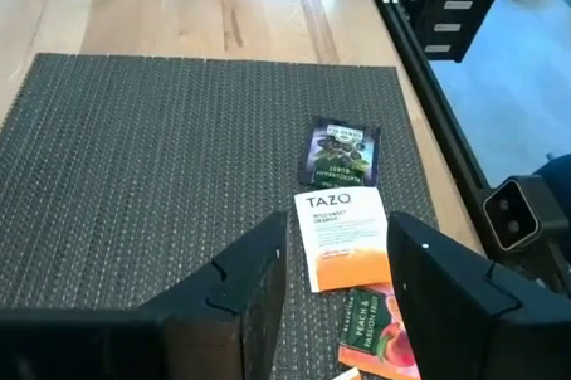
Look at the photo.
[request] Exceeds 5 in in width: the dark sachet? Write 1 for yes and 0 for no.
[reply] 0
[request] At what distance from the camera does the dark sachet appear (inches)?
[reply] About 13.8 in
